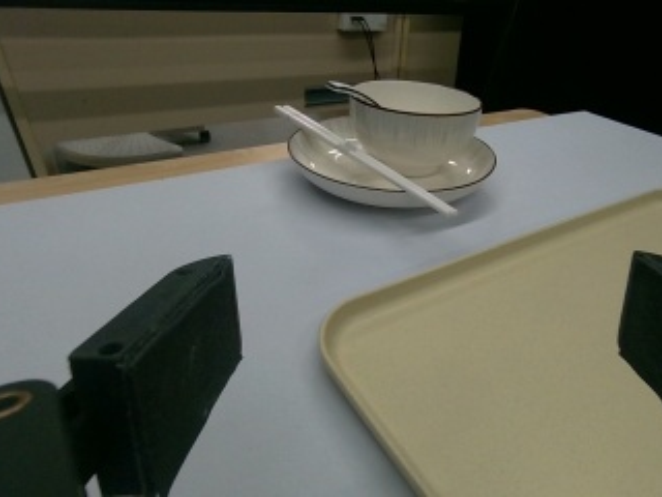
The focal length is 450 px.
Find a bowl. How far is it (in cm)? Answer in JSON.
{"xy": [414, 129], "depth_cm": 34.5}
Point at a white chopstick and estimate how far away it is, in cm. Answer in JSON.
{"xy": [363, 160], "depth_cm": 34.6}
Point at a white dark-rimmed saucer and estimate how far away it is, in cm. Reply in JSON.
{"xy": [358, 187], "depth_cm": 32.1}
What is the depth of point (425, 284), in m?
0.267
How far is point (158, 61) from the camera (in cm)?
117.8
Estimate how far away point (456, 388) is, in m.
0.209
